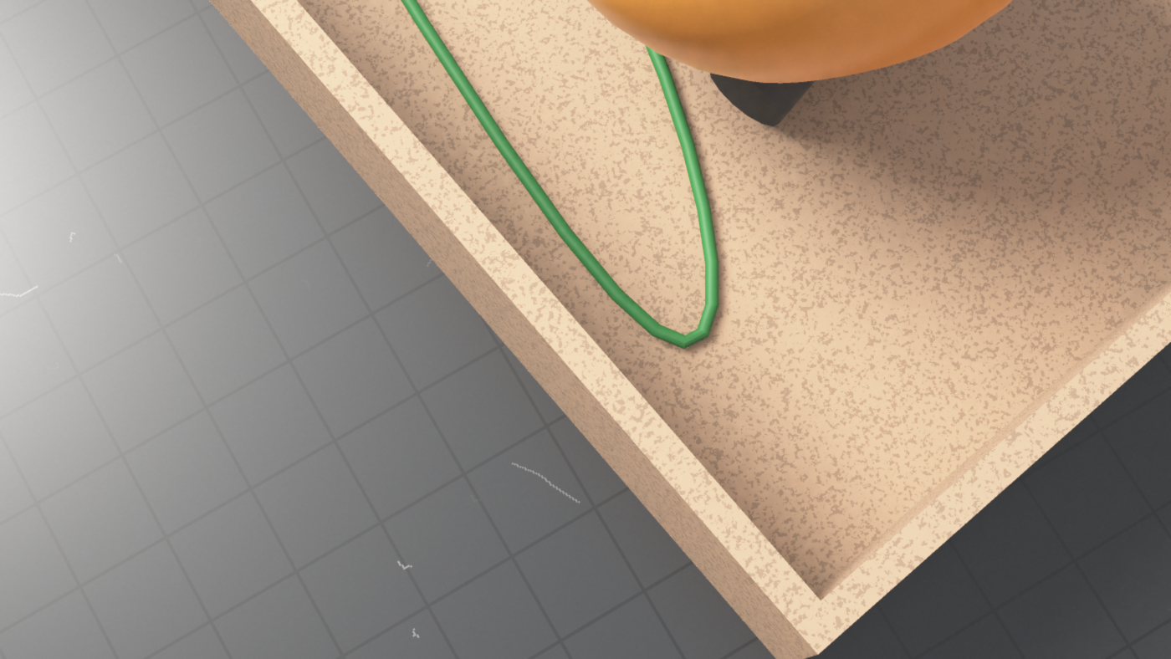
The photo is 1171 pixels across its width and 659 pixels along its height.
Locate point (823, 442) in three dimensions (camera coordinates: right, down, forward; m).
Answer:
(0.064, 0.031, 0.474)

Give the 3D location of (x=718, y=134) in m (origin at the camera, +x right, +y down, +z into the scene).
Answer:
(0.037, -0.055, 0.493)

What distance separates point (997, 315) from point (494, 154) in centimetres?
14.7

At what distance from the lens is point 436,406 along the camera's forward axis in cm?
47.9

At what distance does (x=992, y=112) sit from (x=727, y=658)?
0.170 metres

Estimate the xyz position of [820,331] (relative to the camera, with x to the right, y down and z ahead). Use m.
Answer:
(0.065, 0.001, 0.481)

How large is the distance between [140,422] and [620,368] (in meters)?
0.132

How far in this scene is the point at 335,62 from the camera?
42.1 centimetres

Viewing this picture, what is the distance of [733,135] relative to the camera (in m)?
0.493

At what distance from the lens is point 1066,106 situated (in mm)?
495

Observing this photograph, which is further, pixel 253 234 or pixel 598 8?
pixel 253 234

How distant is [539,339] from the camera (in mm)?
415

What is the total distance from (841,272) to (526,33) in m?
0.113

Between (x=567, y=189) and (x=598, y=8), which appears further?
(x=567, y=189)

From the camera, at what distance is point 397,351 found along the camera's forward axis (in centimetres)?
48.2

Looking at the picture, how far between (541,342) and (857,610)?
96 millimetres

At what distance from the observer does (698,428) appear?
47.5 centimetres

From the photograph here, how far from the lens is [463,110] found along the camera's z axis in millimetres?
495

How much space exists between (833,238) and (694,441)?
6.9 cm

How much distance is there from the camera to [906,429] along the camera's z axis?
47.5cm
